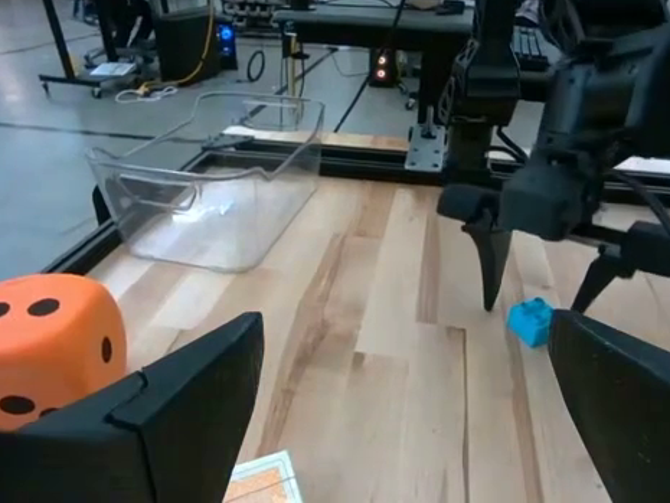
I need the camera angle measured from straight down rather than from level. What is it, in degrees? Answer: 57
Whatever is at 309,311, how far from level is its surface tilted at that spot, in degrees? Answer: 0
